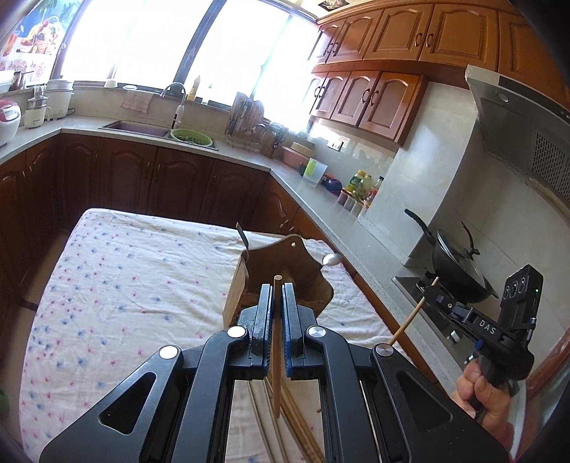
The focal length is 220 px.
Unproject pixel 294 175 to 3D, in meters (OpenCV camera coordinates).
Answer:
(0.133, -0.389, 1.437)

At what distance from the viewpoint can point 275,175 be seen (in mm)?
1294

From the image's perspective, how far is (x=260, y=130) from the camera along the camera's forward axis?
5.071 ft

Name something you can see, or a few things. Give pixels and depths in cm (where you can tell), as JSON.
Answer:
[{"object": "table", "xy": [118, 285], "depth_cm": 31.7}, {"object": "wooden utensil holder", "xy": [285, 263], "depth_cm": 34.7}, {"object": "loose chopsticks", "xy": [295, 427]}]

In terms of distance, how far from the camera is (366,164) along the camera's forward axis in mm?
1366

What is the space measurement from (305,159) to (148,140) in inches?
44.31

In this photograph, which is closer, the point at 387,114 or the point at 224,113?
the point at 387,114

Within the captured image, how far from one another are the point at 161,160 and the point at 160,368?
1.30m

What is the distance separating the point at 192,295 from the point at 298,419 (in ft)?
0.94

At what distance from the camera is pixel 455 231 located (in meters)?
0.76

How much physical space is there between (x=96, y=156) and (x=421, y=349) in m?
1.68

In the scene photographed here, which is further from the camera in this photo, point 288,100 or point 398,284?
point 288,100

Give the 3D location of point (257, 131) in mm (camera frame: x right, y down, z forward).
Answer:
(-127, -777, 1538)

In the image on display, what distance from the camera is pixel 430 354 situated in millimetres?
387

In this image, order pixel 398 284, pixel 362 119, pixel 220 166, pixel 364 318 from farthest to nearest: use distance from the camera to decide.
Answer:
pixel 220 166
pixel 362 119
pixel 398 284
pixel 364 318

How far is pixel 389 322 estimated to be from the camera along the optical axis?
52.3cm

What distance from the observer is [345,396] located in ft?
0.15

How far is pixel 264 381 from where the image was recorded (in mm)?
288
